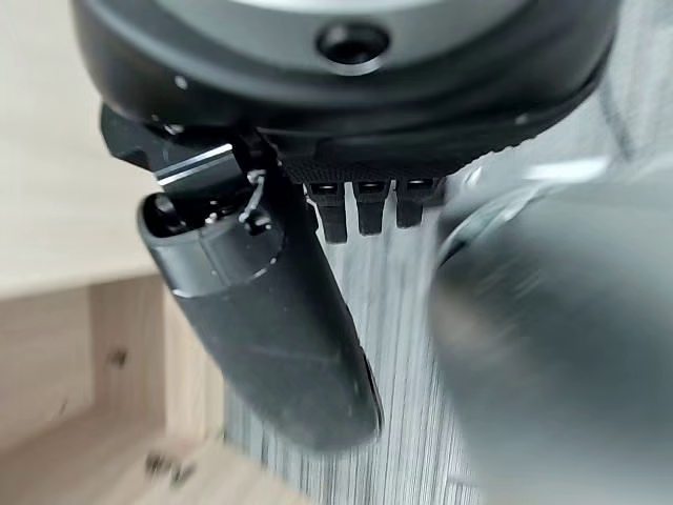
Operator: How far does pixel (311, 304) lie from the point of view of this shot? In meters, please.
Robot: Maybe 0.070 m.
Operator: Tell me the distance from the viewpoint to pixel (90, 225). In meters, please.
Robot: Depth: 0.354 m.
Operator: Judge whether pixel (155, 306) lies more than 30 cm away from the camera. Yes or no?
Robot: yes
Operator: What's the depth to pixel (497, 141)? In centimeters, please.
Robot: Estimated at 6.1 cm.
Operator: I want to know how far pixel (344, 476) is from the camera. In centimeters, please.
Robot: Its depth is about 59.2 cm.
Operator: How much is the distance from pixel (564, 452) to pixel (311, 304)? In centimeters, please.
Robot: That's roughly 14.4 cm.
